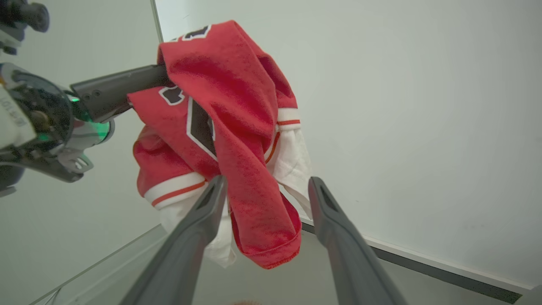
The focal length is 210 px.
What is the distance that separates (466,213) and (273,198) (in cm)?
60.7

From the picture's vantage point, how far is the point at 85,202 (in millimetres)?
598

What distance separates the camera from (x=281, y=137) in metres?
0.15

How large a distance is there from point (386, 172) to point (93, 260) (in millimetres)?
933

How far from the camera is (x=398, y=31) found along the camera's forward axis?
0.43 metres

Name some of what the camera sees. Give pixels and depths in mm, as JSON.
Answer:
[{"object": "jersey", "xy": [228, 106], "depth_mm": 123}]

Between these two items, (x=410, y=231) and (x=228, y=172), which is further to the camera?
(x=410, y=231)

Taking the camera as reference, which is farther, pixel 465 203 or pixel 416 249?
pixel 416 249

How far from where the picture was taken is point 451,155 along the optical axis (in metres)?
0.46

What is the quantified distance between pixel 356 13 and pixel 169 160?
0.55 meters

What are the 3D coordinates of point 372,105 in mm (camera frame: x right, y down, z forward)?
(266, -165, 524)

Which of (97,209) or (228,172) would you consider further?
(97,209)

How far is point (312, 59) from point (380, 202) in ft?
1.52

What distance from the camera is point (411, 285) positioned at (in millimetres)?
573

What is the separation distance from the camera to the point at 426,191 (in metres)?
0.53

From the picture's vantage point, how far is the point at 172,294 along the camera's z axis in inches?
2.19

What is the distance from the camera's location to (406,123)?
49.5cm

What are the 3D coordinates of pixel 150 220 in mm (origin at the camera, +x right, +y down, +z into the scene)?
(-446, 192, 768)
